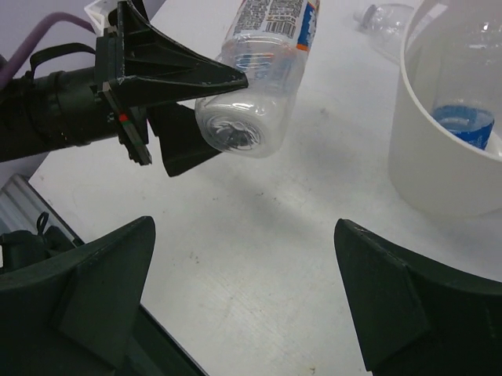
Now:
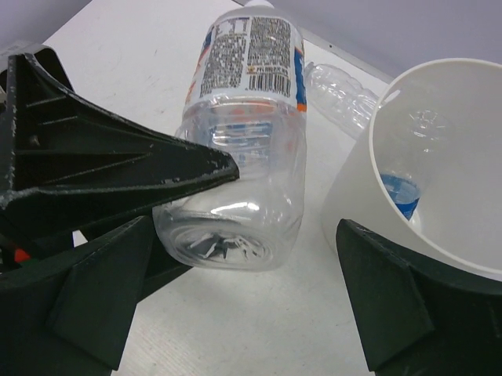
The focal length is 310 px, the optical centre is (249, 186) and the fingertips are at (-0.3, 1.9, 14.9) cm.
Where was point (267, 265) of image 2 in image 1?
[263, 151]
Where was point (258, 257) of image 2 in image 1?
[257, 143]
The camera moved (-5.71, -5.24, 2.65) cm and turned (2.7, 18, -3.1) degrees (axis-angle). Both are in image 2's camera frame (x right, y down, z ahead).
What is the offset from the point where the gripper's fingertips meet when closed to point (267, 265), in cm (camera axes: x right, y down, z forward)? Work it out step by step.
Same point in image 1: (263, 151)
Lens distortion: small
Without the rotation = (263, 151) rotated by (-2.7, -18, 3.1) degrees = (165, 163)
Parallax in x = 165 - 267 = -102 px
Pixels from centre = 165 - 249 = -84 px
Depth = (focal length * move right - pixels from centre * move ahead) / parallax = (310 * (-5.71) - (-84) * 2.65) / (-102) = (-1770.1 - (-222.6)) / (-102) = -1547.5 / (-102) = 15.2 cm
Right of the camera = (x - centre x) * depth / focal length = (267 - 249) * 15.2 / 310 = 0.9 cm
Down from the camera = (y - centre y) * depth / focal length = (265 - 186) * 15.2 / 310 = 3.9 cm
From the fingertips = (right, down, depth) - fingertips = (0.9, 3.9, 15.2) - (-0.3, 1.9, 14.9) = (1.2, 2.0, 0.3) cm
Between the fingers? maybe
